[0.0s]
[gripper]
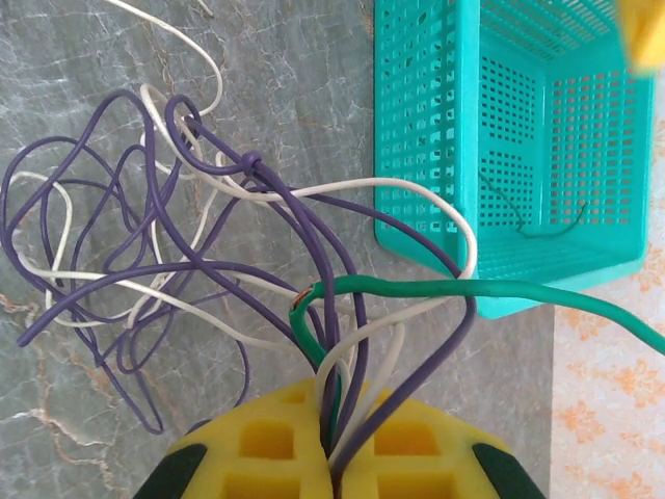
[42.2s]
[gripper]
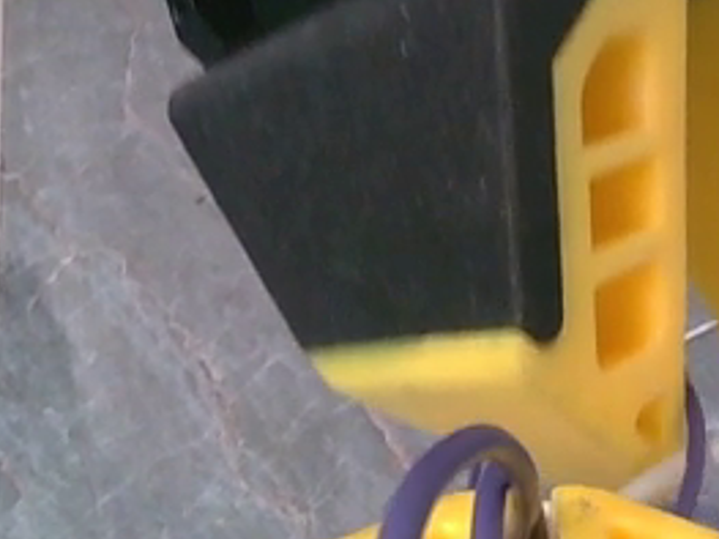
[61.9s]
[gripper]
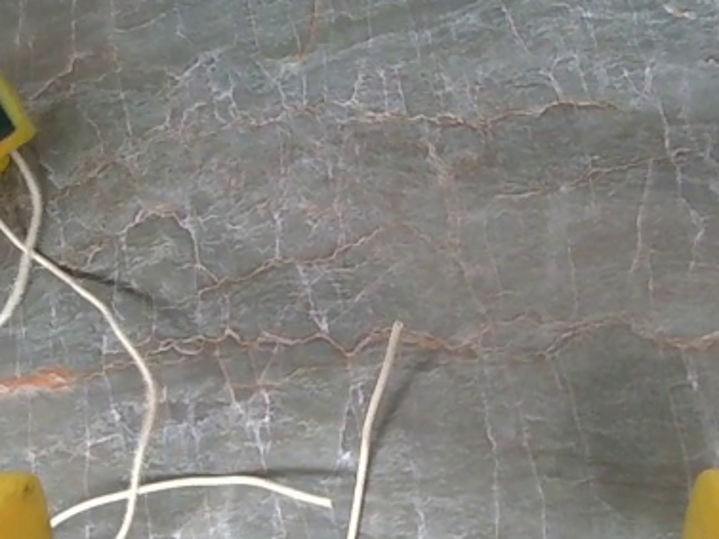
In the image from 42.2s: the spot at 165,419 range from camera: 34.0 centimetres.
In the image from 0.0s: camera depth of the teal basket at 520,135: 44.8 centimetres.
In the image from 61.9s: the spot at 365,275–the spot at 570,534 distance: 7.3 centimetres.
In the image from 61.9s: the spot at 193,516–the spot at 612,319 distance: 11.0 centimetres.
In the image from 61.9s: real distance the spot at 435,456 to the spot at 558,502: 2.7 centimetres.
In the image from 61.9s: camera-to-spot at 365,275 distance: 18.1 centimetres.
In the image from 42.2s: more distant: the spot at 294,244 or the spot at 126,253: The spot at 126,253.
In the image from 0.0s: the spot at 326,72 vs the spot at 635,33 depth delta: 14.5 centimetres.
